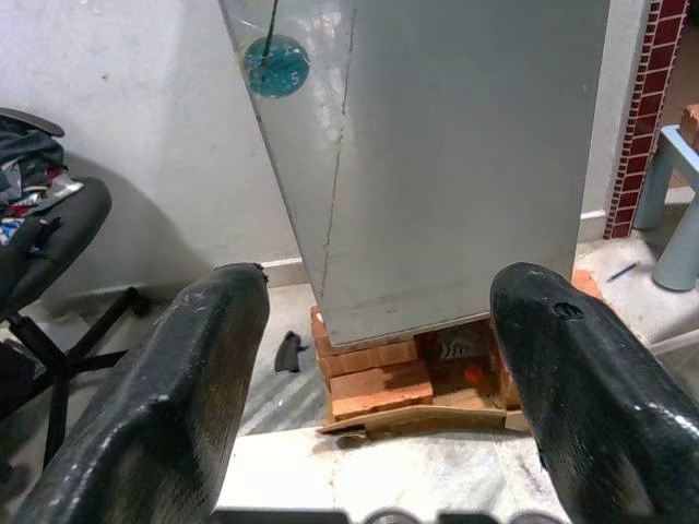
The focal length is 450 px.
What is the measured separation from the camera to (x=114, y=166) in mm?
1093

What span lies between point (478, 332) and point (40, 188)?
98.7 cm

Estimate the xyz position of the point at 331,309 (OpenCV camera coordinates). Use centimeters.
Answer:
(-4.1, 8.4, 74.5)

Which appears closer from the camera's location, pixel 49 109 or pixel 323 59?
pixel 323 59

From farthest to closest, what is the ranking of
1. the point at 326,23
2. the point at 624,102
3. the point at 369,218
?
the point at 624,102, the point at 369,218, the point at 326,23

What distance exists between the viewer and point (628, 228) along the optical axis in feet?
3.897

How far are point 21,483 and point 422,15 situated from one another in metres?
1.181

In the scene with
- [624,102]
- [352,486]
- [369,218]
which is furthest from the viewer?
[624,102]

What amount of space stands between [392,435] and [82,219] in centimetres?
77.5

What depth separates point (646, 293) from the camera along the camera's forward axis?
1047mm

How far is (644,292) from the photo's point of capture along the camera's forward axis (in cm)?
104.7

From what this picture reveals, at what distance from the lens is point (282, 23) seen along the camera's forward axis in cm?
48.4

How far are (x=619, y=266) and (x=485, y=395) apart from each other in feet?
1.773

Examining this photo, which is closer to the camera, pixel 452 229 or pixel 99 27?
pixel 452 229

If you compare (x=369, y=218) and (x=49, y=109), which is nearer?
(x=369, y=218)

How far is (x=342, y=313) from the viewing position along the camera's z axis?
2.476 ft

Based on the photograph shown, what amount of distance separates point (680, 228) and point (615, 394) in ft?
3.794

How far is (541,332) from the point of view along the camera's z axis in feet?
0.255

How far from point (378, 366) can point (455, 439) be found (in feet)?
0.682

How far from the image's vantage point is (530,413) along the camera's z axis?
84 mm

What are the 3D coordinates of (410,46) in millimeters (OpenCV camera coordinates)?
(64, -251, 514)

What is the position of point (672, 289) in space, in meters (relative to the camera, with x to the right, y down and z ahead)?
(0.753, 0.072, 1.038)

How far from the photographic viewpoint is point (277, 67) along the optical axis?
510 millimetres
